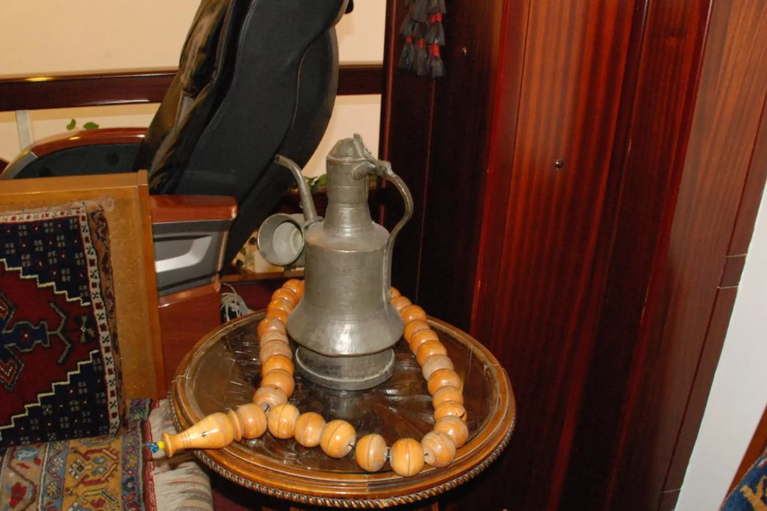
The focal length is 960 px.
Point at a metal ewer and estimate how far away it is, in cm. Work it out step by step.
Pixel: (341, 273)
Edges: (337, 142), (347, 389)
Size in the image = √((347 - 337)² + (389 - 142)²) = 247 px
Real size ≈ 36.7 cm
Depth = focal length · real size / size in the image = 960 · 36.7 / 247 = 142.6 cm
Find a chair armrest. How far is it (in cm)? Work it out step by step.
Pixel: (78, 153)
Edges: (5, 168), (140, 141)
Size in the image = √((140 - 5)² + (168 - 141)²) = 138 px
Real size ≈ 33.8 cm
Depth = focal length · real size / size in the image = 960 · 33.8 / 138 = 235.1 cm
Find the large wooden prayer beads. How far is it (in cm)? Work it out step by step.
Pixel: (337, 430)
Edges: (158, 442), (461, 399)
Size in the image = √((461 - 158)² + (442 - 399)²) = 306 px
Real size ≈ 43.2 cm
Depth = focal length · real size / size in the image = 960 · 43.2 / 306 = 135.5 cm
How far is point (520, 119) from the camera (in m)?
1.507
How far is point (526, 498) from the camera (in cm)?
186.5
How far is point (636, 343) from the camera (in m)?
1.597
